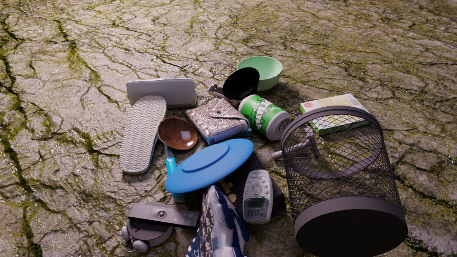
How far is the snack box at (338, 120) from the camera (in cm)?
95.9
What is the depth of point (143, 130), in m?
0.888
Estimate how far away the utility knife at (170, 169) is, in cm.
83.6
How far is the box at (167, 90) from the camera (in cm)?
103.8
